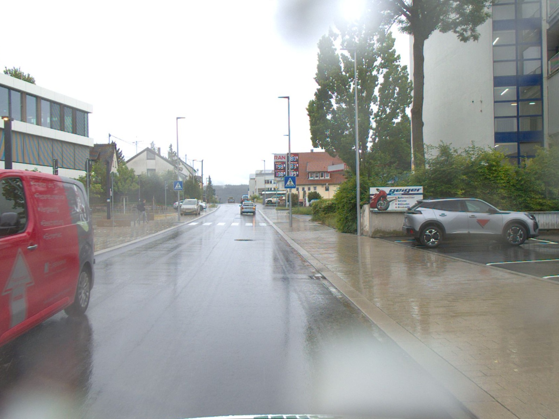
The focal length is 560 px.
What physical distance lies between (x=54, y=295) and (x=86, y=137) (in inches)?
2738

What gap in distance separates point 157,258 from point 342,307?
3801cm

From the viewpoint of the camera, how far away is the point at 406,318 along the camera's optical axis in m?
7.64

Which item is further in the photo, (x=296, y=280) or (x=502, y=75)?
(x=296, y=280)

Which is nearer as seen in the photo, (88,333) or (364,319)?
(88,333)

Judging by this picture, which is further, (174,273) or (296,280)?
(174,273)

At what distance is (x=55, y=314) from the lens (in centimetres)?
634

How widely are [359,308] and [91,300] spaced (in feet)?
12.8

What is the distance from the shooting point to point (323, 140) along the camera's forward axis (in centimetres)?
3886

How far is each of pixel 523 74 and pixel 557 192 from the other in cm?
1068

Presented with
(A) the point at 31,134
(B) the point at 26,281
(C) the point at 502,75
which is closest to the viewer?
(B) the point at 26,281

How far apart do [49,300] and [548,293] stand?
7.20 metres

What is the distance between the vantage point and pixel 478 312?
780cm

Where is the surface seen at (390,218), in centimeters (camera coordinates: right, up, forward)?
(472, -37, 2413)

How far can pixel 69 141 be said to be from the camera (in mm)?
67795

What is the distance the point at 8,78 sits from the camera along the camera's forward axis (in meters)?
56.7

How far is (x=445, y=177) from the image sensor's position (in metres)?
24.3

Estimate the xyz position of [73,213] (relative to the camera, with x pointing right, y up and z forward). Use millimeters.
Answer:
(-2660, -50, 7221)

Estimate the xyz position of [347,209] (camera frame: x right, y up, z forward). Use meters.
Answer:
(3.26, 0.00, 27.28)

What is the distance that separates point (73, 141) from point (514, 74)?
175ft

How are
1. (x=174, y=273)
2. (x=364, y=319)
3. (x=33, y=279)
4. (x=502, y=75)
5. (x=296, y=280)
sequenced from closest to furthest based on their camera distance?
(x=33, y=279)
(x=364, y=319)
(x=502, y=75)
(x=296, y=280)
(x=174, y=273)

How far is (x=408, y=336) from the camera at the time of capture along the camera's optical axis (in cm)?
672

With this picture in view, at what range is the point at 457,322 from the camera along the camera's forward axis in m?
7.23
